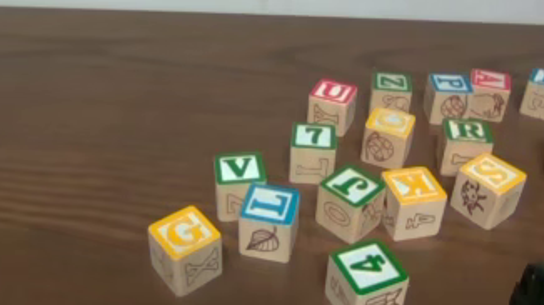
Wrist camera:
Operator: If the two objects switched spots, which would shift right in the camera's view, the block at (366, 285) or the blue-lettered cube at (269, 209)?
(A) the block (B) the blue-lettered cube
Robot: (B) the blue-lettered cube
Operator: From the camera's view, to catch the blue-lettered cube at (269, 209) before it topples sideways into the block at (366, 285), put the support on its right or left side?
(A) left (B) right
Robot: (B) right
